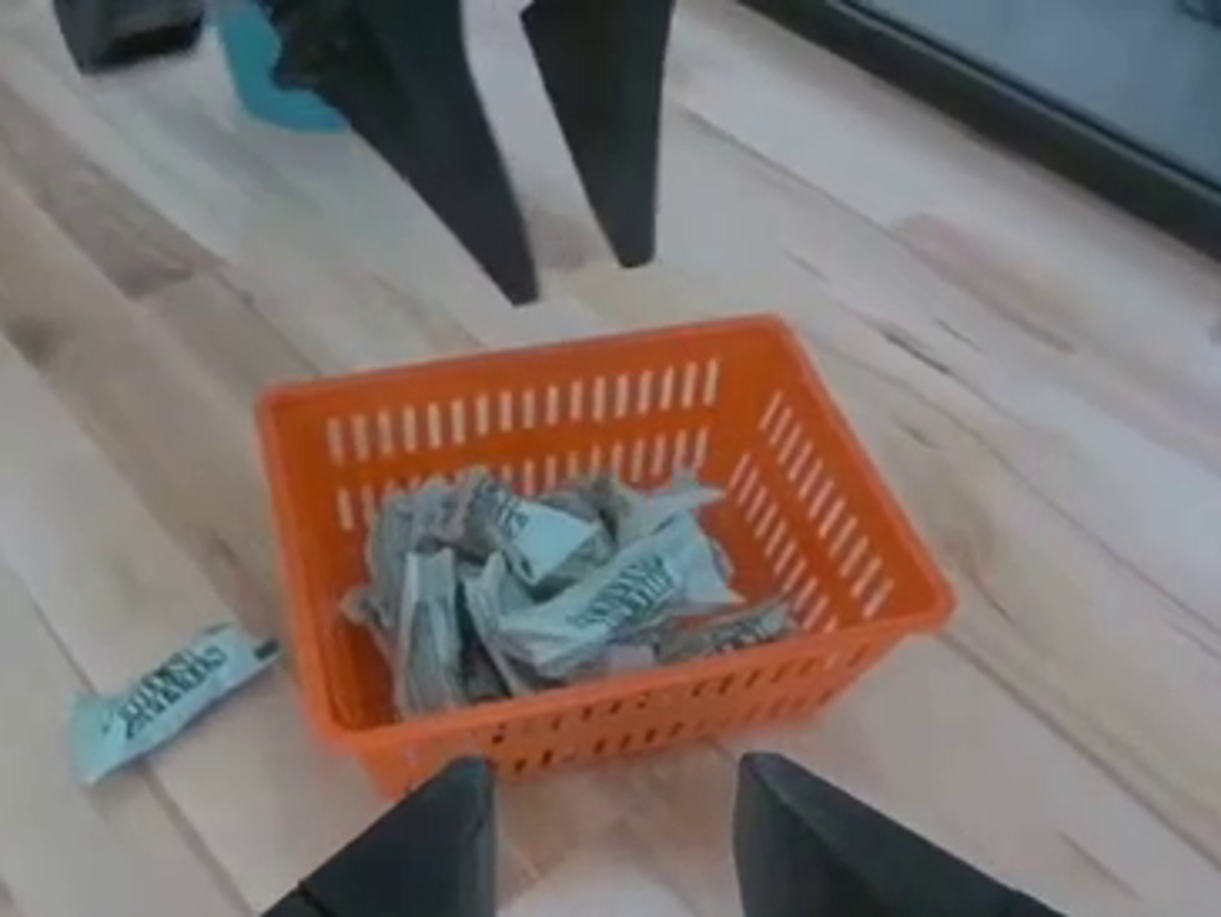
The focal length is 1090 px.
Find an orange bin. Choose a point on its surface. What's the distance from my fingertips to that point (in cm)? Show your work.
Where the fingertips would meet: pixel (621, 798), depth ≈ 10.9 cm
Orange bin: pixel (700, 399), depth ≈ 32.9 cm
Ahead = object depth - fingertip depth = 32.9 - 10.9 = 22.0 cm
Right of the fingertips ≈ 4.5 cm
Down from the fingertips ≈ -8.3 cm
Straight-line distance = √(ahead² + right² + down²) = √(22.0² + 4.5² + (-8.3)²) = 23.9 cm
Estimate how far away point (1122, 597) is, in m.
0.334
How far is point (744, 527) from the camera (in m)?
0.337
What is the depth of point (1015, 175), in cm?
47.1
